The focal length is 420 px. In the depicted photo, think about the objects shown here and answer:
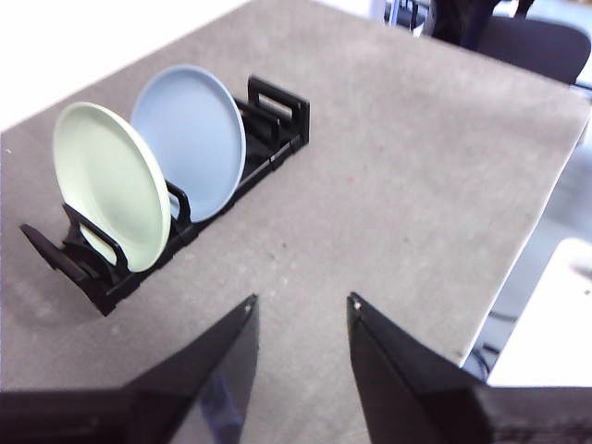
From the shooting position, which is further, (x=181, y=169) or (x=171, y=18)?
(x=171, y=18)

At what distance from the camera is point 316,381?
44.4cm

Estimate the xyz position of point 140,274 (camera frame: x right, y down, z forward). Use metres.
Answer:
(-0.201, 0.064, 0.519)

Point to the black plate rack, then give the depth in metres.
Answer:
(277,106), 0.718 metres

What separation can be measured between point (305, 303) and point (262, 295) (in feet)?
0.179

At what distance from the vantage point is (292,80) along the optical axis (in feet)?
2.663

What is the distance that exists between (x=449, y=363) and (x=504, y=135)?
2.332ft

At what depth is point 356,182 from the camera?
636 mm

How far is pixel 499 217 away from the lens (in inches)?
23.33

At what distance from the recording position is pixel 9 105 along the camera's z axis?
0.703 metres

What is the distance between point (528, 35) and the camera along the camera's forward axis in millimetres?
1405

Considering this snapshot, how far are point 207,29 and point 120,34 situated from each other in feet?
0.659

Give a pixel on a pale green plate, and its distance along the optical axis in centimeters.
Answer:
[109,181], 51.4 centimeters

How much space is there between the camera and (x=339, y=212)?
598 millimetres

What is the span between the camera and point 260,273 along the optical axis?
20.99 inches

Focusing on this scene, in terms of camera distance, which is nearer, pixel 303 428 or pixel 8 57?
pixel 303 428

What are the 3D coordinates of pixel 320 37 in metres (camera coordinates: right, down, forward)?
(0.038, -0.401, 0.912)

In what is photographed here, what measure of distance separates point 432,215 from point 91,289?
1.462 ft

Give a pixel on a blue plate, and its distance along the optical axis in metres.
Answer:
(193,138), 0.560 metres

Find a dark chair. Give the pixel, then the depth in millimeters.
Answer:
(532,42), 1392 millimeters

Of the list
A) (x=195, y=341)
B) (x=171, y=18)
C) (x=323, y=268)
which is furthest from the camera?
(x=171, y=18)
